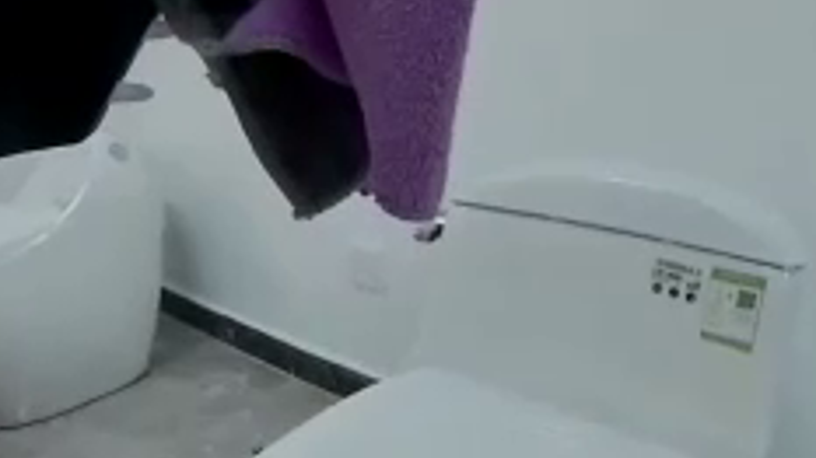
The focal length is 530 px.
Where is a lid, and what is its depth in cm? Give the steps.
Location: (621, 201)
Edge pixels: (504, 178), (796, 235)
Size in pixels = sqrt((796 - 504)^2 + (235 - 178)^2) = 298 px
Physical size ≈ 28.9 cm
Depth = focal length * physical size / size in pixels = 530 * 28.9 / 298 = 51.4 cm
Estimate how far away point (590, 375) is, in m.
0.529
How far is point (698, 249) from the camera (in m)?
0.464
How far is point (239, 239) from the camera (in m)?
1.247
